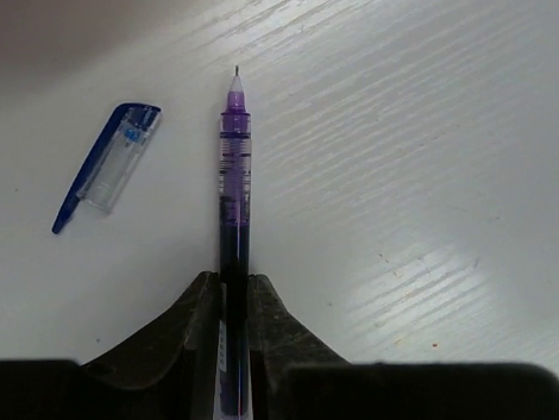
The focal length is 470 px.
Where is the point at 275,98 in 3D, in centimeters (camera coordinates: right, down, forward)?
(-0.1, -3.4, 14.4)

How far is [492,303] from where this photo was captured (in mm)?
157

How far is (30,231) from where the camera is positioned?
0.472 feet

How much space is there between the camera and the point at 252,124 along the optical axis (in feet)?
0.474

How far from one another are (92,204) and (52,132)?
0.081 ft

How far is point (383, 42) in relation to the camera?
0.144 m

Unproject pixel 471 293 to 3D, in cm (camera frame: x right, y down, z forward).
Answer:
(6.3, 2.8, 15.6)

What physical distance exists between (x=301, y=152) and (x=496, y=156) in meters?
0.062

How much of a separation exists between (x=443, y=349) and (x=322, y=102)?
0.091 metres

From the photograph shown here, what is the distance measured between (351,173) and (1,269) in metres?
0.117

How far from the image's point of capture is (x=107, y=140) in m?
0.141

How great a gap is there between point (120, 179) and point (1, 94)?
44 mm

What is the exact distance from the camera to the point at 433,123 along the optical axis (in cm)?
14.8

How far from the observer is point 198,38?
0.461 ft

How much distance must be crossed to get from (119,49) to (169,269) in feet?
0.227

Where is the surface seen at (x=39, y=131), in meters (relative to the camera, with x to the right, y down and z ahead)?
(-0.074, -0.024, 0.140)

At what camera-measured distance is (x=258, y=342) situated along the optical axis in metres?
0.088

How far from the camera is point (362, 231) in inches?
5.95
